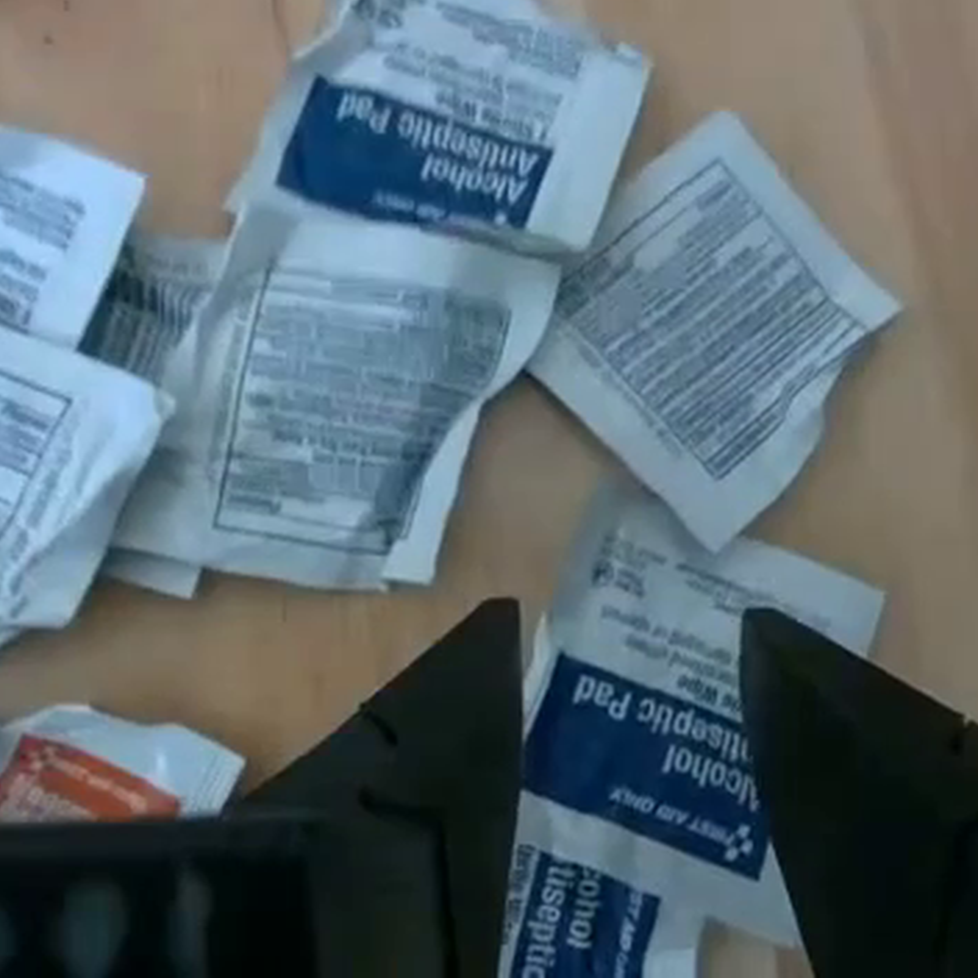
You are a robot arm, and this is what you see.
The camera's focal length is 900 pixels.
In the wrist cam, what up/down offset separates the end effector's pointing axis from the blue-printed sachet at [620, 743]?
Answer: Down: 18 millimeters
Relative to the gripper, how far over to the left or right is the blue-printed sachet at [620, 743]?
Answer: Left: 2 millimeters
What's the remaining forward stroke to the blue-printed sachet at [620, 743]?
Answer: About 5 millimeters
